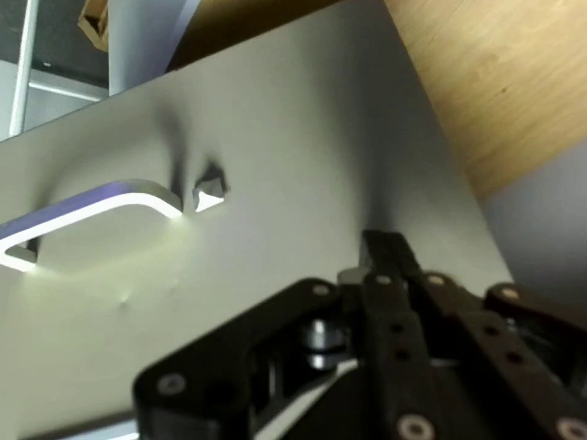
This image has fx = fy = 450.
How far apart, point to point, are pixel 375,388 and pixel 437,275?
(1) 4.5 inches (2) 2.4 inches (3) 8.5 inches
=> 2
From this vantage point, how far off is pixel 376,260?
(1) 16.1 inches (2) 9.5 inches (3) 5.6 inches
=> 3
In the actual world, pixel 142,377 is how far from pixel 393,341?
(1) 2.0 inches (2) 1.4 inches
=> 1
I wonder if pixel 480,420 is further away from the camera than pixel 437,275.
(1) Yes (2) No
=> 2
What's the spatial distance between pixel 376,260 and pixel 436,275?
(1) 1.6 inches (2) 0.8 inches
=> 2
Which one is less deep in the scene, pixel 142,377 or pixel 436,275?
(1) pixel 436,275 (2) pixel 142,377
=> 2
